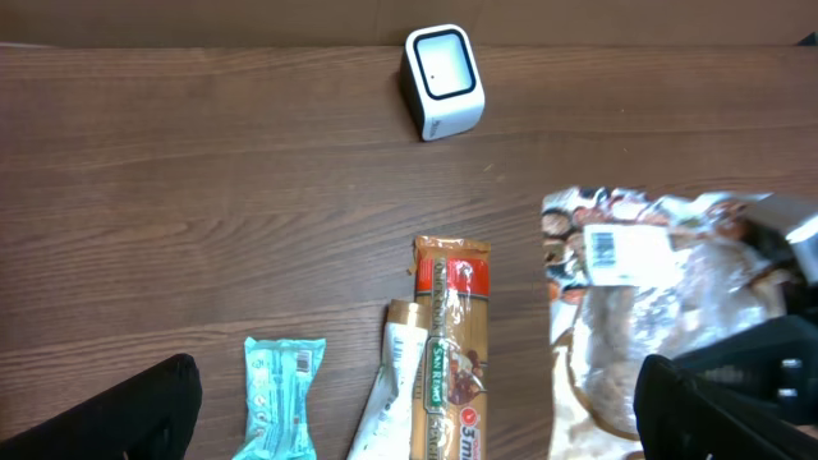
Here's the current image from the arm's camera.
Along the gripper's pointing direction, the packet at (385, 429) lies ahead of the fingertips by 22.1 centimeters.
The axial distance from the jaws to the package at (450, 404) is 24.9 centimeters.
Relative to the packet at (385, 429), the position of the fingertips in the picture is higher.
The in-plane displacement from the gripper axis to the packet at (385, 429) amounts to 2.6 centimeters to the left and 29.8 centimeters down.
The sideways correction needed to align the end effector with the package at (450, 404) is 4.3 centimeters to the right.
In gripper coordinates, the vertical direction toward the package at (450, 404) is down.
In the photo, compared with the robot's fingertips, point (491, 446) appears lower.
